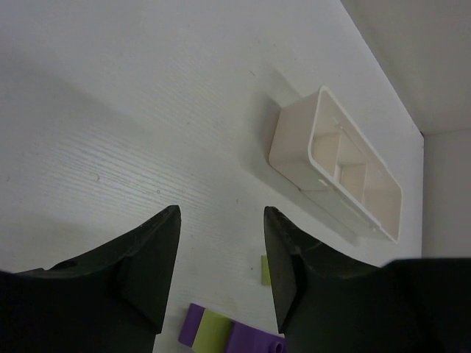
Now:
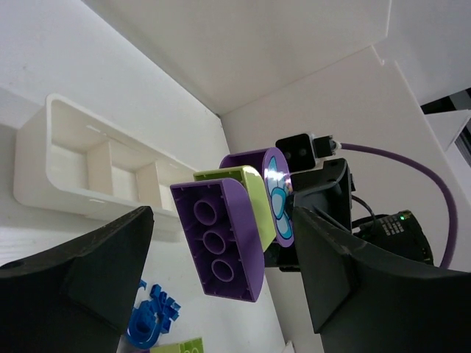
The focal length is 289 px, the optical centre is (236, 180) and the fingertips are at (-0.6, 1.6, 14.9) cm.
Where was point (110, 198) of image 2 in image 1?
[337, 185]
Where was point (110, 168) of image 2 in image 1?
[335, 158]
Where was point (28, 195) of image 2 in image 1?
[278, 161]
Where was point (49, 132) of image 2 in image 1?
[316, 116]
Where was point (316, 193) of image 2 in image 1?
out of view
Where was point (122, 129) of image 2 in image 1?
[357, 127]
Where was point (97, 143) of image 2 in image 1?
[330, 133]
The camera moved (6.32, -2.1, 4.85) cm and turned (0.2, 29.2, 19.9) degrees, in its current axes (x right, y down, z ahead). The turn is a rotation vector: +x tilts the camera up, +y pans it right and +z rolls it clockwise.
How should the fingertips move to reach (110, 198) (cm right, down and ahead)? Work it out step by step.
Match in image 1: (337, 185)
Lens distortion: small
Without the rotation = (337, 185) rotated by (-0.2, -29.2, -19.9) degrees = (184, 178)
Shift in x = 184 − 110 = 74 px
Pixels from centre = 184 − 236 = -52 px
Depth = (focal length × move right − pixels from centre × move ahead) / shift = (289 × 6.32 − (-52) × 4.85) / 74 = (1826.48 − (-252.2)) / 74 = 2078.68 / 74 = 28.1 cm
Right of the camera ≈ -12.4 cm
Down from the camera ≈ 1.7 cm
From the fingertips = (right, down, depth) − fingertips = (-12.4, 1.7, 28.1) − (-0.6, 1.6, 14.9) = (-11.8, 0.1, 13.2) cm
If I closed now, would that point be between the fingertips? no
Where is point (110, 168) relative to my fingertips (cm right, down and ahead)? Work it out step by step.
Match in image 1: (335, 158)
Lens distortion: small
Without the rotation = (335, 158) rotated by (-0.2, -29.2, -19.9) degrees = (174, 154)
Shift in x = 174 − 110 = 64 px
Pixels from centre = 174 − 236 = -62 px
Depth = (focal length × move right − pixels from centre × move ahead) / shift = (289 × 6.32 − (-62) × 4.85) / 64 = (1826.48 − (-300.7)) / 64 = 2127.18 / 64 = 33.2 cm
Right of the camera ≈ -14.7 cm
Down from the camera ≈ -1.5 cm
From the fingertips = (right, down, depth) − fingertips = (-14.7, -1.5, 33.2) − (-0.6, 1.6, 14.9) = (-14.1, -3.1, 18.3) cm
If I closed now, would that point be between the fingertips? no
